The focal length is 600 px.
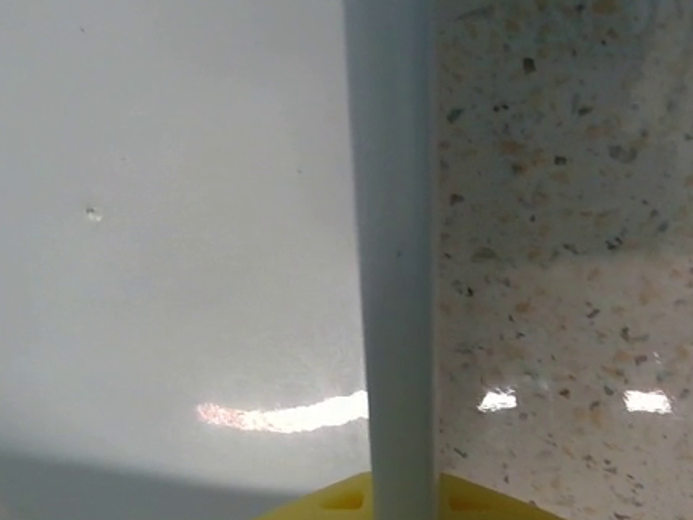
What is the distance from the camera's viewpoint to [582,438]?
122 millimetres

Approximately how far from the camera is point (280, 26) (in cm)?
10.6

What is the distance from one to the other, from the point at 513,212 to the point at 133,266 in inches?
3.25

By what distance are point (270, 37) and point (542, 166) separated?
53 millimetres

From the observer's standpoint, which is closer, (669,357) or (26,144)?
(669,357)

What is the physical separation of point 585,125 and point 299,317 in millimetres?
68

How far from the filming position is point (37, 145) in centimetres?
13.0

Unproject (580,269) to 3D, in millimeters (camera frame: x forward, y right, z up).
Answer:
(108, 44, -2)

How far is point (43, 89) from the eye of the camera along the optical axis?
125mm

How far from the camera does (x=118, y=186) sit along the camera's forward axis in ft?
0.422

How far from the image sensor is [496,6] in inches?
3.78

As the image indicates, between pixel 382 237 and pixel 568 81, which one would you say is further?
pixel 568 81

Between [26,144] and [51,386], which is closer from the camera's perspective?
[26,144]

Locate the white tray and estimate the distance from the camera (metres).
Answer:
(138,214), 0.130 metres

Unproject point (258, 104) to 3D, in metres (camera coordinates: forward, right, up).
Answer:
(0.112, -0.016, 0.029)

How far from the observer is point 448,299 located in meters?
0.118

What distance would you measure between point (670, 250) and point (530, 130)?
0.034 m

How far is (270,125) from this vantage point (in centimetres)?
11.3
